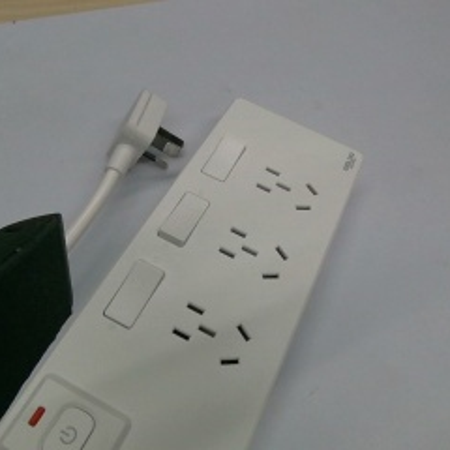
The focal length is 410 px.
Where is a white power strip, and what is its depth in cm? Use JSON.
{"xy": [154, 379], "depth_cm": 16.1}
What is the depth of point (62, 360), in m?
0.159
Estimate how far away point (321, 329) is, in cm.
20.6
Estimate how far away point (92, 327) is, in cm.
16.7
